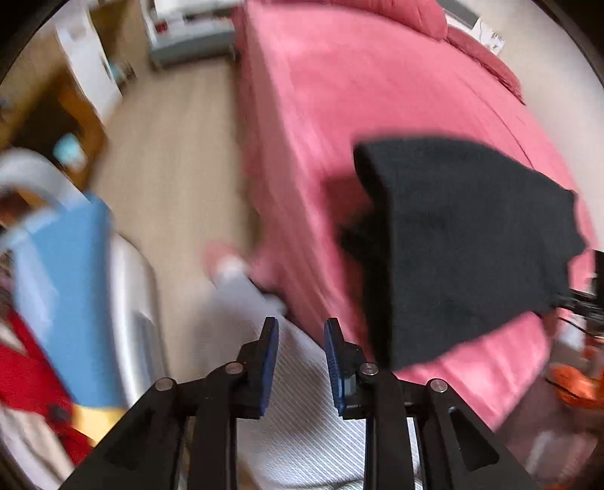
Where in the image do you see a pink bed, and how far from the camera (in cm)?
(340, 98), 27.1 cm
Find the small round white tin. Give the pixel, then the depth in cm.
I don't see the small round white tin anywhere in the frame.
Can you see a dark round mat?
No
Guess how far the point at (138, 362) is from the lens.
33.6 cm
